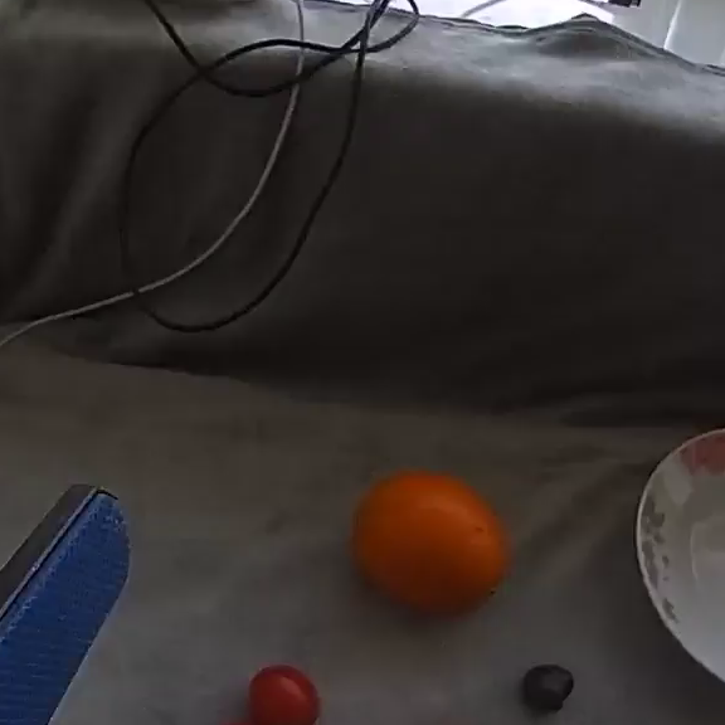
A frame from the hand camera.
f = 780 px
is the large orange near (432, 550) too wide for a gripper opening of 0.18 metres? no
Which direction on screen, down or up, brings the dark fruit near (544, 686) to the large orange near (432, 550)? up
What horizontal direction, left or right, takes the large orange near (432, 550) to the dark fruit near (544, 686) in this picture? right
